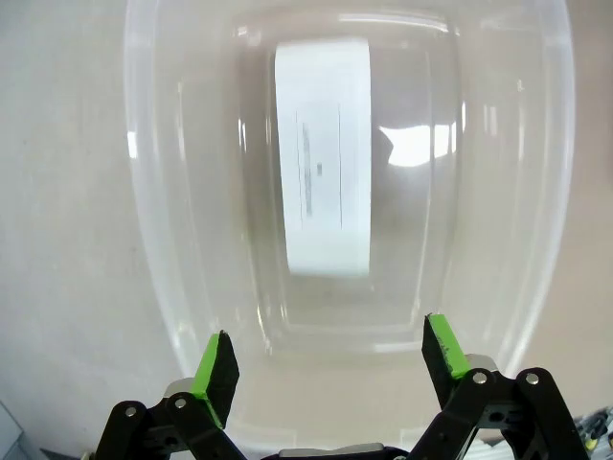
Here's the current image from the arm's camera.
whats closer to the camera the clock at 323,154 or the spot at pixel 420,230 Answer: Closer: the clock at 323,154
whats closer to the camera the spot at pixel 505,62 or the spot at pixel 127,110 Answer: Closer: the spot at pixel 505,62
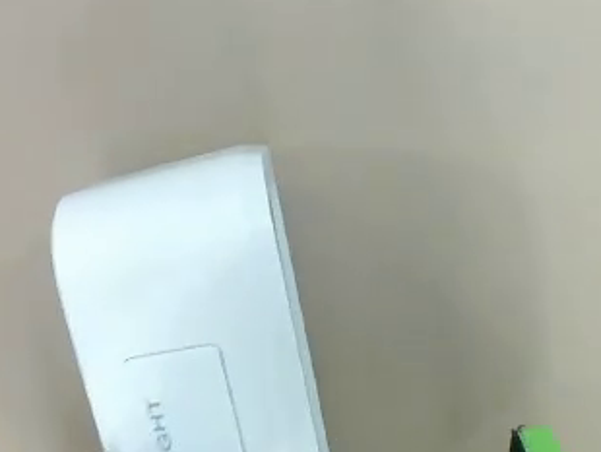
whats closer to the camera the spot at pixel 592,138 or the spot at pixel 295,390 Answer: Closer: the spot at pixel 295,390
whats closer to the camera the spot at pixel 594,22 or the bare white rounded-rectangular digital clock at 206,410 Answer: Closer: the bare white rounded-rectangular digital clock at 206,410
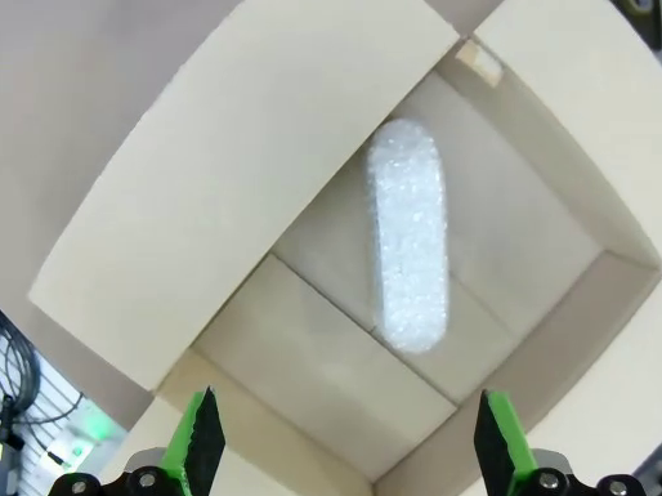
whats closer to the camera the spot at pixel 299,405 or the open cardboard box at 231,179 Answer: Closer: the open cardboard box at 231,179
whats closer to the camera the spot at pixel 468,465 or the spot at pixel 39,398 Answer: Closer: the spot at pixel 468,465
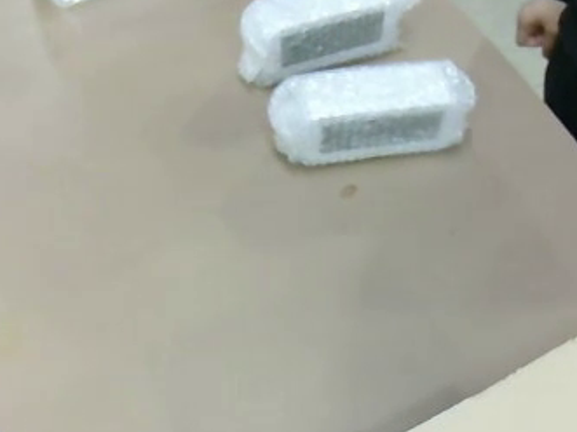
whats closer to the camera the spot at pixel 279,60 or the spot at pixel 520,16 Answer: Closer: the spot at pixel 279,60
whats closer to the camera the spot at pixel 185,331 or the spot at pixel 58,168 Answer: Closer: the spot at pixel 185,331
